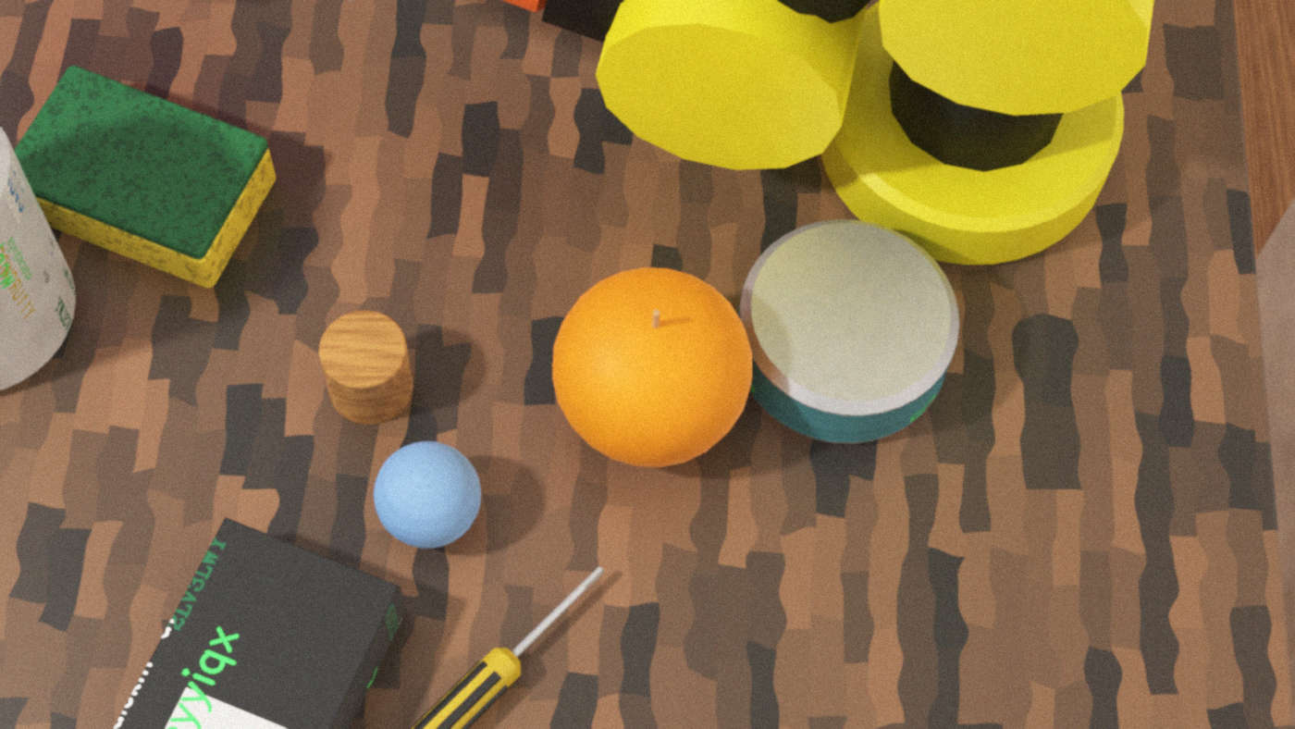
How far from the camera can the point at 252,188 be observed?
81.6cm

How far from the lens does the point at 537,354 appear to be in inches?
31.82

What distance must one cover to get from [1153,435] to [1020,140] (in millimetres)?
128

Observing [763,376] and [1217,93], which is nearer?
[763,376]

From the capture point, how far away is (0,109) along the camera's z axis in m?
0.850

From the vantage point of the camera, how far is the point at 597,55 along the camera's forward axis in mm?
871

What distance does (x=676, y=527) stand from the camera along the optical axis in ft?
2.553

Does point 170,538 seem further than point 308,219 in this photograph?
No

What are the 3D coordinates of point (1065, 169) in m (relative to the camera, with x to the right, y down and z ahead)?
(0.167, -0.078, 0.812)

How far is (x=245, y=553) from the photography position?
2.421ft

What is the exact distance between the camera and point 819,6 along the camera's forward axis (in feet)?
2.379

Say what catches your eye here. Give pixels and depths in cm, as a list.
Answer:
- ball [427,494]: 74.0 cm
- can [847,330]: 77.8 cm

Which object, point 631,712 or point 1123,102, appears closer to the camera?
point 631,712

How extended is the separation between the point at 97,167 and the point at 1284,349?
73.3 cm

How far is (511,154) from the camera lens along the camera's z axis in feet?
2.783

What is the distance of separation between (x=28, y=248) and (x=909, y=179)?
0.338 meters

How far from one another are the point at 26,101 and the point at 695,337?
1.039 feet

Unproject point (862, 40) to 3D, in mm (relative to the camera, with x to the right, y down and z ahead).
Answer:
(89, -133, 836)
